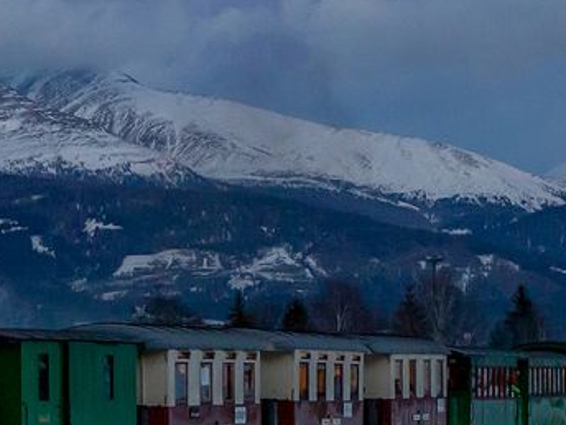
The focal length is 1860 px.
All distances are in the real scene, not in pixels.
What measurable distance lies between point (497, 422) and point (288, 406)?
16.8 metres

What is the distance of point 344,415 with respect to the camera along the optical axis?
50.8 metres

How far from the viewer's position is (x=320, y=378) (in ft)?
161

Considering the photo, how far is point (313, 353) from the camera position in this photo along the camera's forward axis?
48.2 m

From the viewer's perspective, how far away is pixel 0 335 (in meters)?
34.2

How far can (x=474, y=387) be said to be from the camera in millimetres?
59990

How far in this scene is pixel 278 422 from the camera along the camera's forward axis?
4695cm

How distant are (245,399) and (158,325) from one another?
3.26 m

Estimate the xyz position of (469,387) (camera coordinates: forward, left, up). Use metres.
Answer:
(59.64, -5.99, -5.62)

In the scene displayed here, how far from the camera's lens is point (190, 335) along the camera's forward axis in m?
42.5

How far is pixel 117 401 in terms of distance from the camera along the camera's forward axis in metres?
38.0

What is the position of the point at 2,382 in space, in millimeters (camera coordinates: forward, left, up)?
(34111, 5159, -3132)

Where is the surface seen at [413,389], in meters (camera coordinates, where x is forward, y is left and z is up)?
(55.75, -3.92, -5.31)

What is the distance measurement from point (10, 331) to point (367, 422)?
65.2ft

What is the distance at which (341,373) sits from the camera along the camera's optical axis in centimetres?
5078
